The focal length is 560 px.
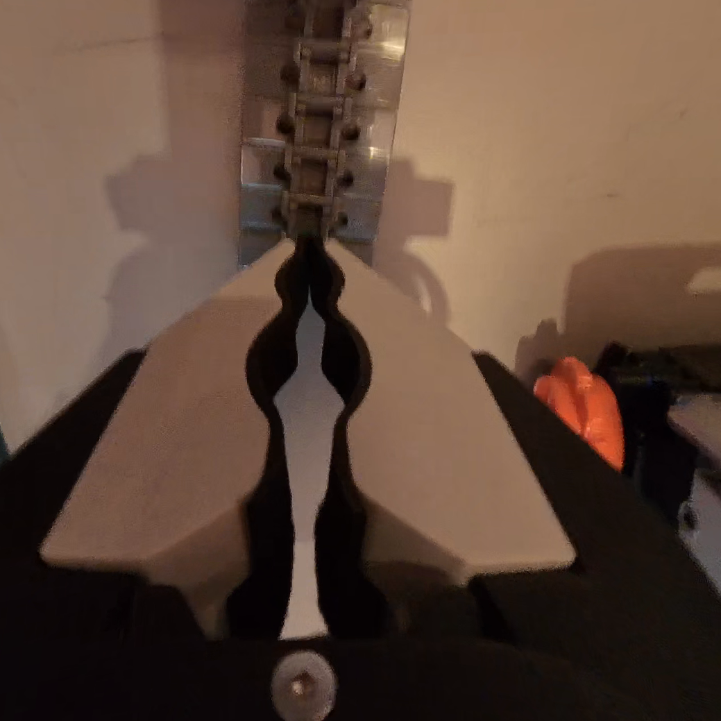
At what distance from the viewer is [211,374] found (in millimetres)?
89

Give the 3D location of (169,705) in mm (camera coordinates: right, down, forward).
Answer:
(-17, 29, 50)

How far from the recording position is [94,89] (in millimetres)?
133

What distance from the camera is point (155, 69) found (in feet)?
0.432

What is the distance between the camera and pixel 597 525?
0.074 metres

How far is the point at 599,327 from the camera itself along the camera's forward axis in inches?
6.81

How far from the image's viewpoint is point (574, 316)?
0.171 m

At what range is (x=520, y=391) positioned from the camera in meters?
0.091

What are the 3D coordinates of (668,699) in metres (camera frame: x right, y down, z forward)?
(0.028, 0.031, 0.059)

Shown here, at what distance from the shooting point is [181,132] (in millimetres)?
139

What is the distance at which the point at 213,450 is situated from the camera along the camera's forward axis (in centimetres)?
7.7
